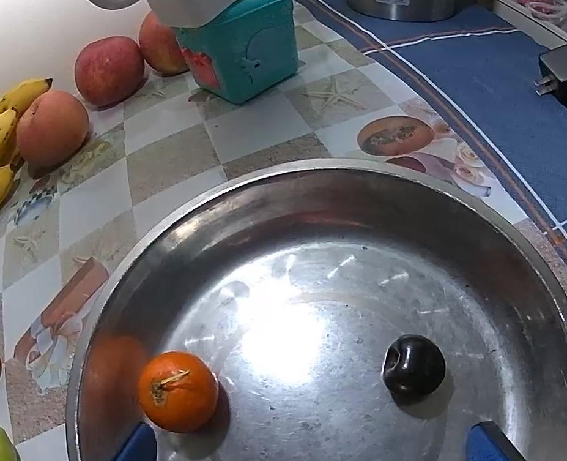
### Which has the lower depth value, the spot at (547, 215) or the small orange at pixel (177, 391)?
the small orange at pixel (177, 391)

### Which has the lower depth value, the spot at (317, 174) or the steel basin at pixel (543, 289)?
the steel basin at pixel (543, 289)

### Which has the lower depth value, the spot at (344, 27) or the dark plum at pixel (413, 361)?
the dark plum at pixel (413, 361)

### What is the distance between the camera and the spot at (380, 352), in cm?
16.3 cm

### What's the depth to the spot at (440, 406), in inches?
5.6 in

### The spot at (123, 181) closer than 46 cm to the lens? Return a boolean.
true

